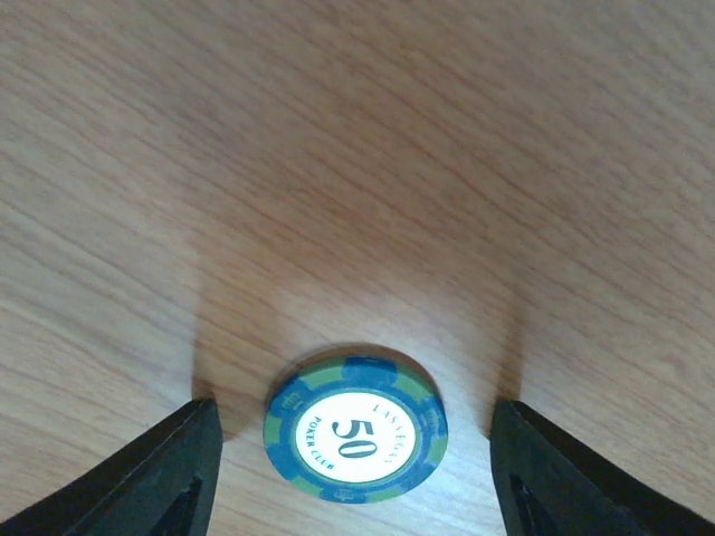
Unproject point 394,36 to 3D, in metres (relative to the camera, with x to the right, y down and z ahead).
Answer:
(0.006, -0.035, 0.065)

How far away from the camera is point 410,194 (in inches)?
2.97

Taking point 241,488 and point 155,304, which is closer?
point 155,304

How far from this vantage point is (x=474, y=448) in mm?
99

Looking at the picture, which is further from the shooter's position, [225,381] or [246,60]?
[225,381]

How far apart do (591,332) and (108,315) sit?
9.6cm

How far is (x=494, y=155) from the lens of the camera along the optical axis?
2.85 inches

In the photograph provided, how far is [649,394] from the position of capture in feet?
0.303

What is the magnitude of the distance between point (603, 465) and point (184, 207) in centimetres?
7.8

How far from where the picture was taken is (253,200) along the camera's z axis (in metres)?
0.076

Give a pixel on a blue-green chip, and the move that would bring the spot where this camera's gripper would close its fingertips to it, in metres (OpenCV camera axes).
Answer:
(355, 430), offset (0.000, 0.000, -0.002)

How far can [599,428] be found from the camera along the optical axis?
0.096 metres

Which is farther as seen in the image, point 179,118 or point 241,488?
point 241,488

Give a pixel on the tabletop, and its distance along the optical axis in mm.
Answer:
(358, 145), 72 mm

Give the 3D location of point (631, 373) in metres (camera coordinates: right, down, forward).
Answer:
(0.058, 0.022, 0.090)

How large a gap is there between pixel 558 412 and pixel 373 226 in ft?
0.193

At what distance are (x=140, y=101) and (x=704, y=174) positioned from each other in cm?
9.5

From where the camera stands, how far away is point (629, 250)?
3.11 inches

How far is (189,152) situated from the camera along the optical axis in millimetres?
73
